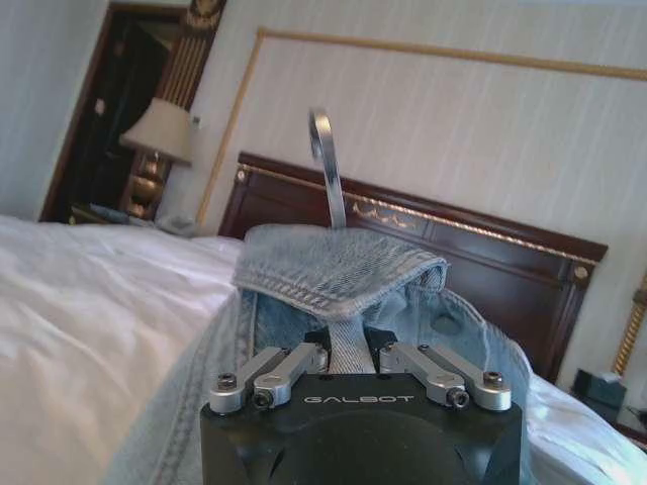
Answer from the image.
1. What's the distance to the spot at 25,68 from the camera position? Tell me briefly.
Looking through the camera, the spot at 25,68 is about 280.1 cm away.
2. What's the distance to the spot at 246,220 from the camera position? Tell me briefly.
Looking through the camera, the spot at 246,220 is about 237.6 cm away.
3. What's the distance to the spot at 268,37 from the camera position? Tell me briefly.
Looking through the camera, the spot at 268,37 is about 251.6 cm away.
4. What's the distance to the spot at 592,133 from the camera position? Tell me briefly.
Looking through the camera, the spot at 592,133 is about 178.2 cm away.
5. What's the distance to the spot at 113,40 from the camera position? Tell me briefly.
Looking through the camera, the spot at 113,40 is about 313.4 cm away.
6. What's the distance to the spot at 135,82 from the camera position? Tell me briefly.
Looking through the camera, the spot at 135,82 is about 329.6 cm away.
